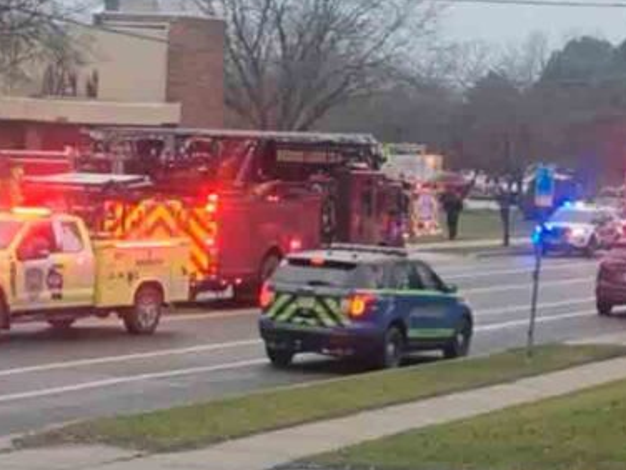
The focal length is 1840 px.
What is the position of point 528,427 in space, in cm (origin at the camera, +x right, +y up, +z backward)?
(194, -173, -1669)

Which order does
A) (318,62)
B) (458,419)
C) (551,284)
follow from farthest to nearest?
(318,62) > (551,284) > (458,419)

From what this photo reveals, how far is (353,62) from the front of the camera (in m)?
75.7

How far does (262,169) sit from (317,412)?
1764 centimetres

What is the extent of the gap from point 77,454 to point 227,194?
1833 cm

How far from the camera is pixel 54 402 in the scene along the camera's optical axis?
65.9 feet

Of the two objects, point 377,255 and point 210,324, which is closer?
point 377,255

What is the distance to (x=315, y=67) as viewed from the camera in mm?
74860

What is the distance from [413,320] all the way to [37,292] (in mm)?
5412

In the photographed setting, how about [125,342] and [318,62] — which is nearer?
[125,342]

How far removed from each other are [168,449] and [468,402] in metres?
5.13

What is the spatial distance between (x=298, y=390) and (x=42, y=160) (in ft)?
65.7

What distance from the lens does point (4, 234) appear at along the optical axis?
26229 mm

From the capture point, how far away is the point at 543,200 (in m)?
26.5

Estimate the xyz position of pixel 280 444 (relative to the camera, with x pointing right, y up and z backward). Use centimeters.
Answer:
(-29, -186, -1646)

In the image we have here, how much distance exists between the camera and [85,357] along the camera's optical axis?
2482cm

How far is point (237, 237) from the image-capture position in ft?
111

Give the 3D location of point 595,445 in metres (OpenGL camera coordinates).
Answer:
(2.33, -1.74, -15.37)

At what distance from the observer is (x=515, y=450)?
15.4 meters

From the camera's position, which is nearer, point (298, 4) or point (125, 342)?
point (125, 342)

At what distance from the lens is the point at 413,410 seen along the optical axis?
19324 millimetres

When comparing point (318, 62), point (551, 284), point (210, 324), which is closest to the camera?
point (210, 324)

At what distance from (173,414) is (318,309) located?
6288mm
